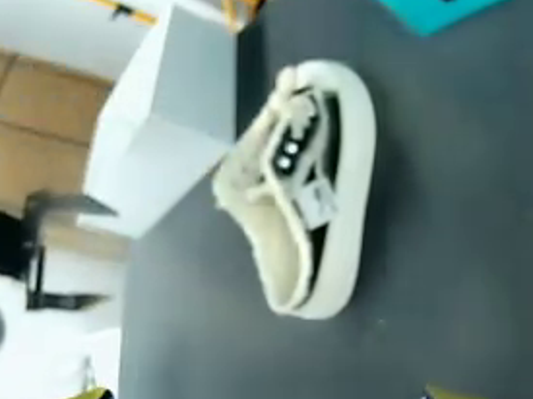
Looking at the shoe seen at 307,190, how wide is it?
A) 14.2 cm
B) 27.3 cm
A) 14.2 cm
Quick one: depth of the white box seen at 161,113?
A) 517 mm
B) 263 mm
A) 517 mm
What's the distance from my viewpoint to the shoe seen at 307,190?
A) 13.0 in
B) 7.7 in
A) 13.0 in
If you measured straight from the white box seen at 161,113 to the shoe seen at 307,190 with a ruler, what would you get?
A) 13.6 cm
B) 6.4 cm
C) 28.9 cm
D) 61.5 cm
C) 28.9 cm
